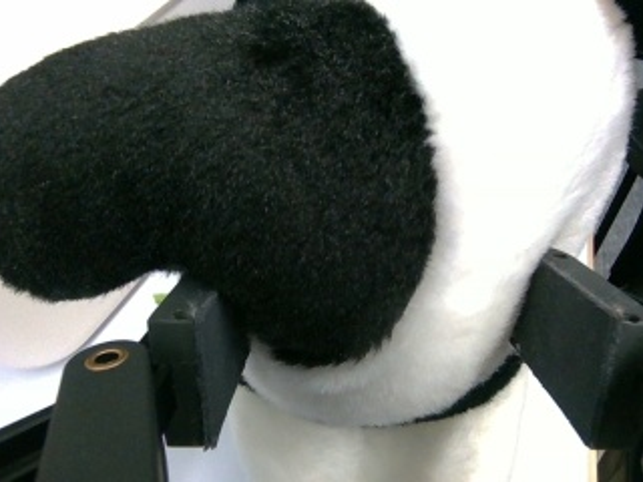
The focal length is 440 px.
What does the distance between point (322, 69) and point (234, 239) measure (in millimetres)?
32

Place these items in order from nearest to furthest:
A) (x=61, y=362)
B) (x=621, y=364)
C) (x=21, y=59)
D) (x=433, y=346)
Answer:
(x=621, y=364), (x=433, y=346), (x=61, y=362), (x=21, y=59)

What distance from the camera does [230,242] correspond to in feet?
0.237

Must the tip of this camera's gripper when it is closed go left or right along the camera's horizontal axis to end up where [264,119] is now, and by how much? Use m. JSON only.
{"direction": "left", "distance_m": 0.025}

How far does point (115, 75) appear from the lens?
6.8 centimetres

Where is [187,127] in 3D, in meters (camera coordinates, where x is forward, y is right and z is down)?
(0.068, -0.020, -0.017)

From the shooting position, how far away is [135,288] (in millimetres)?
286

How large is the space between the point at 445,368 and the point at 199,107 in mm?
70

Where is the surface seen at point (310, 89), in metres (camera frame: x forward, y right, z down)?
(0.073, -0.002, -0.025)

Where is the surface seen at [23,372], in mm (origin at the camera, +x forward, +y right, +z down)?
(258, -171, 76)

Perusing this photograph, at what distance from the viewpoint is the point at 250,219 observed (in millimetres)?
70

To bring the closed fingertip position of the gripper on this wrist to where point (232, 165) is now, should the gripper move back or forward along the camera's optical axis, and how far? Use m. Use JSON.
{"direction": "back", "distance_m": 0.044}

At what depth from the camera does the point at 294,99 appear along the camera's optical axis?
0.239 feet

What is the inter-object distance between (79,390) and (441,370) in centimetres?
6.7

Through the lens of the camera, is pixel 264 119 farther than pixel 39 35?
No

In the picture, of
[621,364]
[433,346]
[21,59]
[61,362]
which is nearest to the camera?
[621,364]

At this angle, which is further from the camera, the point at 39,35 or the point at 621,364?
the point at 39,35

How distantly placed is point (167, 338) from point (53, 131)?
0.035 metres

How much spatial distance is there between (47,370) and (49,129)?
0.799 ft

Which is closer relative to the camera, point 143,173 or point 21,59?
point 143,173

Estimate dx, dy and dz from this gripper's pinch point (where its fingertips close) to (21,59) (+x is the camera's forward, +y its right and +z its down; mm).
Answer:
(206, -229, -137)

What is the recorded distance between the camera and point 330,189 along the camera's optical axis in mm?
72

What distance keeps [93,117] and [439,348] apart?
0.075 meters

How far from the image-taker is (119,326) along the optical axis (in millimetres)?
272

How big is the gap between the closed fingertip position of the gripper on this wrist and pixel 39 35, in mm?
338

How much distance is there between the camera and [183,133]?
68mm

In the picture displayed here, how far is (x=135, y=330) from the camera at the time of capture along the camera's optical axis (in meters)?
0.270
